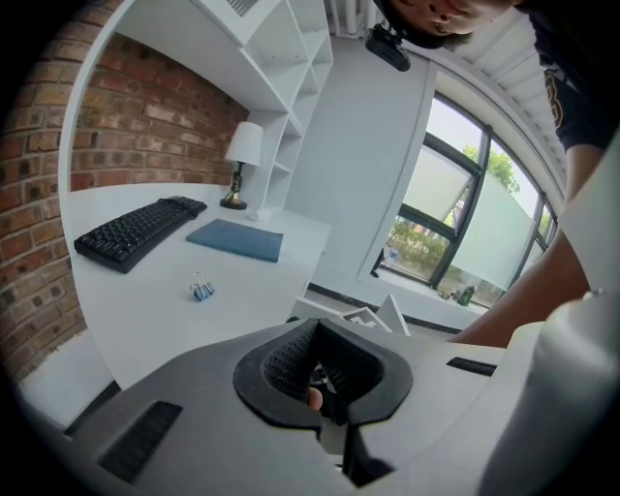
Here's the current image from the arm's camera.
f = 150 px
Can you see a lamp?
yes
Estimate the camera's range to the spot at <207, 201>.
around 57.5 cm
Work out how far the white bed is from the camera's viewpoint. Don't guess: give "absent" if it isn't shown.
absent
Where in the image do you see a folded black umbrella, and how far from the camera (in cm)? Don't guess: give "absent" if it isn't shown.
absent
